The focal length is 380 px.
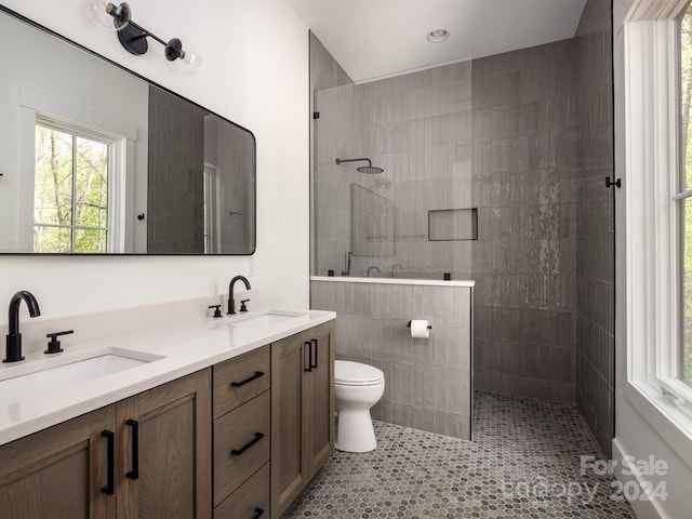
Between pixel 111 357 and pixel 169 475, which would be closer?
pixel 169 475

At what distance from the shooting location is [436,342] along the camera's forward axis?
7.84 ft

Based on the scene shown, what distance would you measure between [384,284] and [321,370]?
868mm

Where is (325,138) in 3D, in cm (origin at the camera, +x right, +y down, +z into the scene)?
(-15, -90, 283)

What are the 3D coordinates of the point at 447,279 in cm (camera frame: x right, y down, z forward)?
(65, 13, 242)

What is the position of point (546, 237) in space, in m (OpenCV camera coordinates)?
(1.57, -0.17, 2.96)

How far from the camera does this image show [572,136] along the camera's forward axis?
114 inches

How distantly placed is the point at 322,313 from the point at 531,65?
267 cm

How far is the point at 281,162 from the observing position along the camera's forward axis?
2.43 metres

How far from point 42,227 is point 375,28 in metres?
2.52

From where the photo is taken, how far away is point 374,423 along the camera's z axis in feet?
8.36

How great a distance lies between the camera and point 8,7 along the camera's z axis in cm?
112

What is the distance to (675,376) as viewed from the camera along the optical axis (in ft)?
5.16

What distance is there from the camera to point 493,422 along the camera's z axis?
8.49 feet

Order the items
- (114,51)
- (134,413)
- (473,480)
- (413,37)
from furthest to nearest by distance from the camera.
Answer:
(413,37)
(473,480)
(114,51)
(134,413)

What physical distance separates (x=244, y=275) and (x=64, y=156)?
1017 mm

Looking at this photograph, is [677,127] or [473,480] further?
[473,480]

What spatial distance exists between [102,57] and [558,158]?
2.98 meters

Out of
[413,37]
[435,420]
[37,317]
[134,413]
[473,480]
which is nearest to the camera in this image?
[134,413]

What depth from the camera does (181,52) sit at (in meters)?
1.62

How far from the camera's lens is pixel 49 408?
2.40 ft

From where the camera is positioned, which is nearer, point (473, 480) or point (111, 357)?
point (111, 357)

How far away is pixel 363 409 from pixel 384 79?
2187 mm
